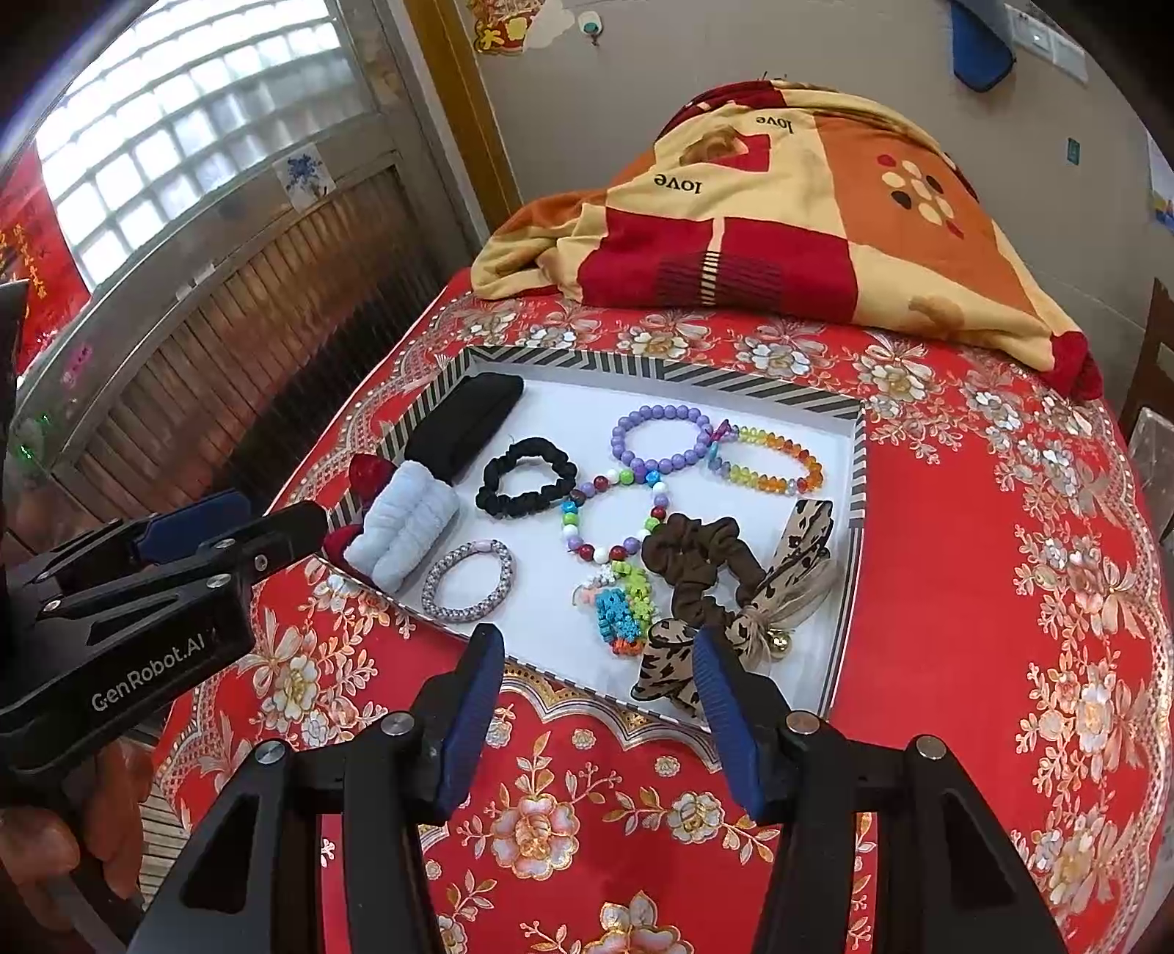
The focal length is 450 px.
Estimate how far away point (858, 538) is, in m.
0.208
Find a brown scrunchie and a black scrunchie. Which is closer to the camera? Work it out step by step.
Brown scrunchie: at (687, 551), depth ≈ 24.6 cm
Black scrunchie: at (491, 501), depth ≈ 29.4 cm
Comparison: 24.6 < 29.4
Answer: brown scrunchie
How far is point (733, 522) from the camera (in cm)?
23.4
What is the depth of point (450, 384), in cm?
36.8
